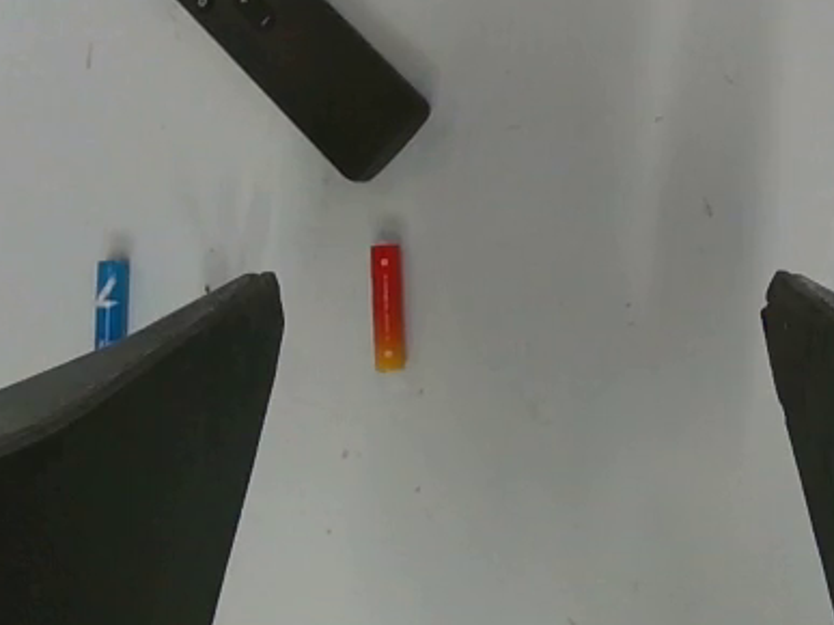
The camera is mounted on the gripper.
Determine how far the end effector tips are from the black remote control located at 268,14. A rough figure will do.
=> 19 cm
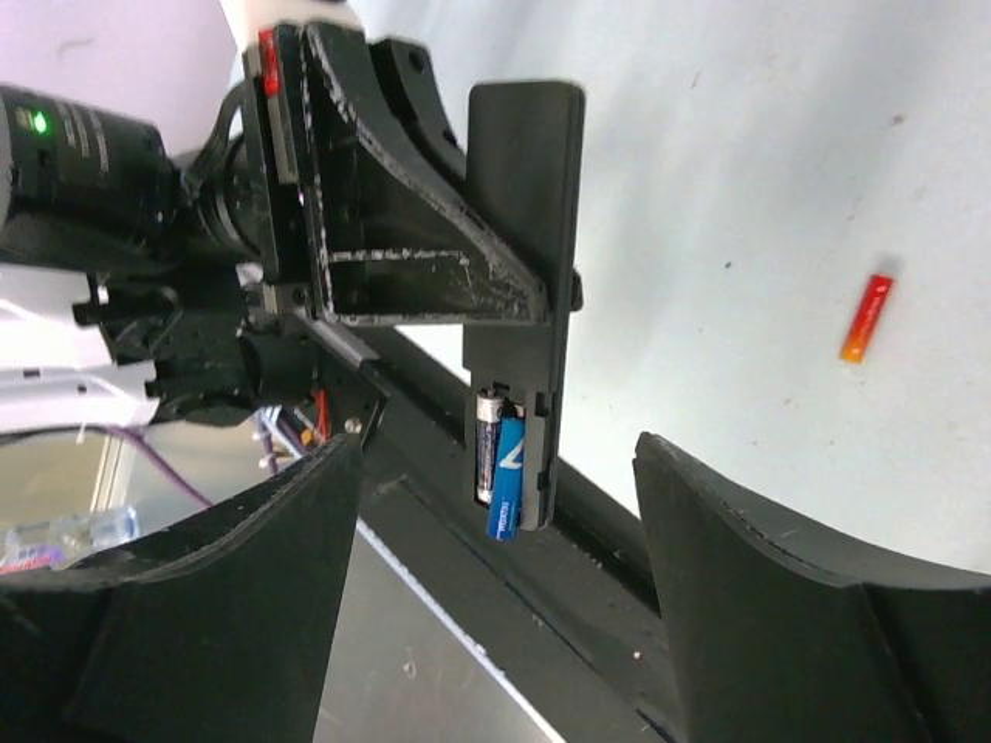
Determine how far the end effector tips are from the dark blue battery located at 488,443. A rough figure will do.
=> 7 cm
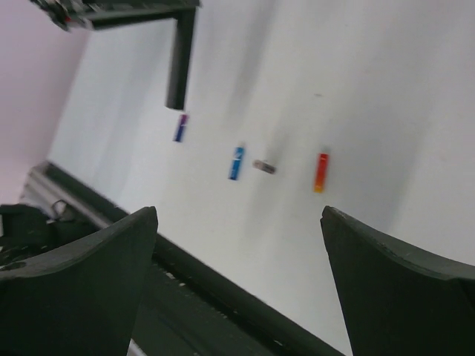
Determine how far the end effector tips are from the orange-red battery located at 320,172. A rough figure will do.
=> 19 cm
